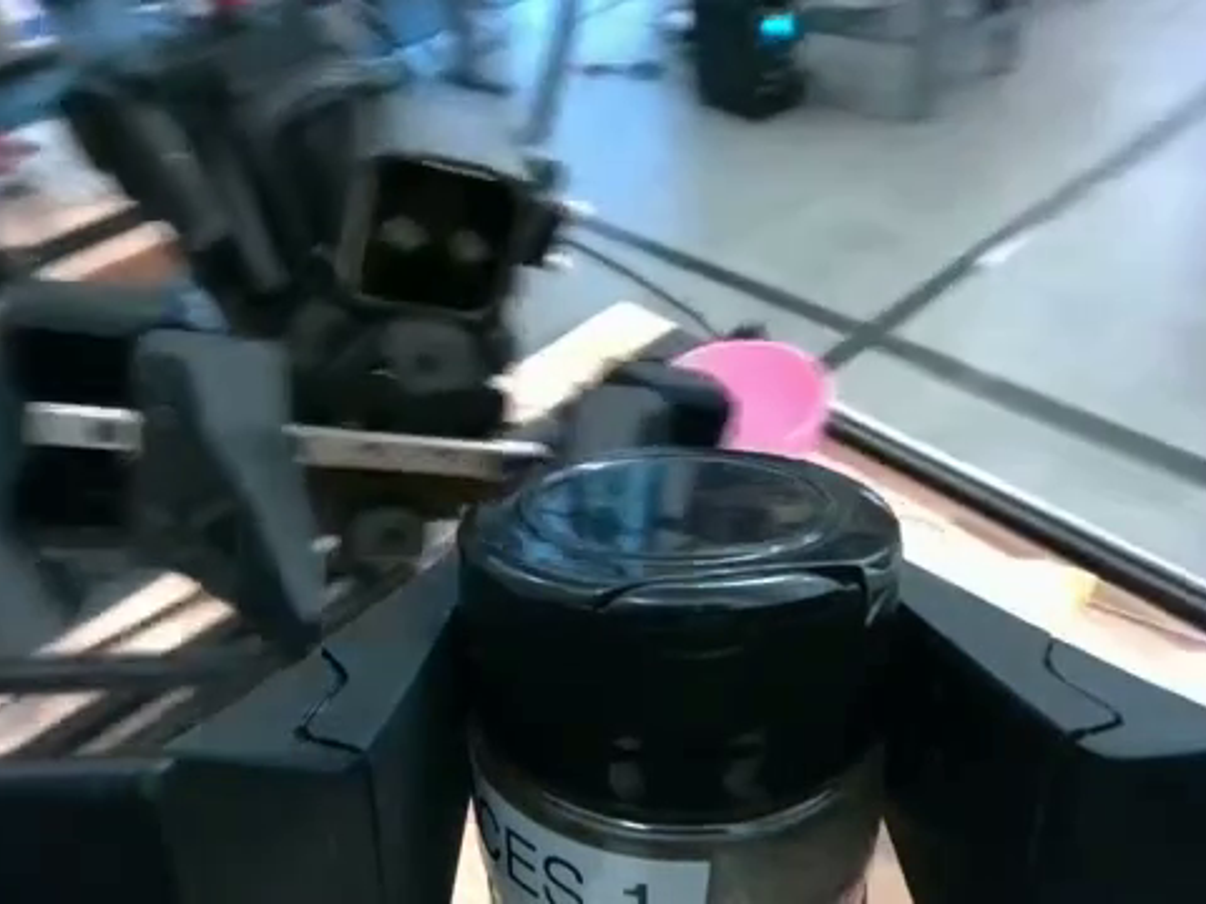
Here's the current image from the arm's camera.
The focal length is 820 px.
Q: What would you say the width of the black lid near (679, 593) is, in inches?
A: 1.6 inches
Q: Find the depth of the black lid near (679, 593). Report lengths in inches.
A: 2.9 inches
